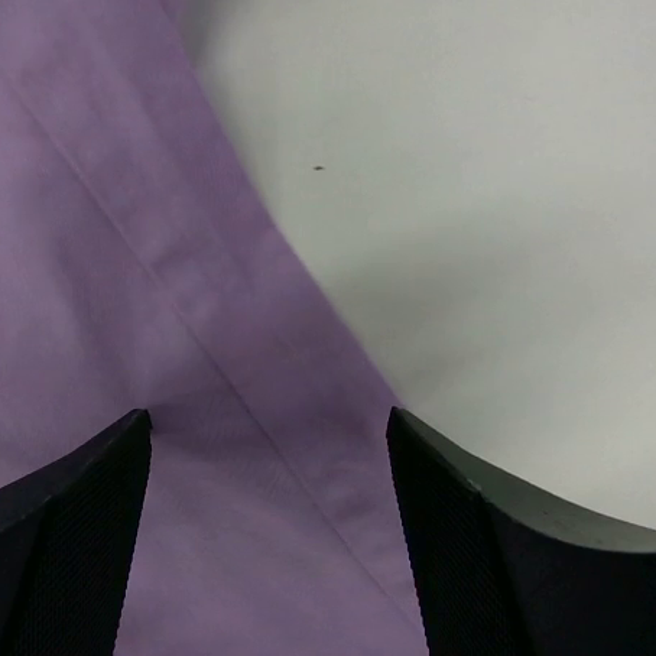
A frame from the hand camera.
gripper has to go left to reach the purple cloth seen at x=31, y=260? yes
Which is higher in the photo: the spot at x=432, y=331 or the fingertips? the spot at x=432, y=331
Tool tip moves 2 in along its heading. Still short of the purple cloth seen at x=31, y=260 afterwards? no
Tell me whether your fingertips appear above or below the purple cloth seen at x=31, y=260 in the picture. below
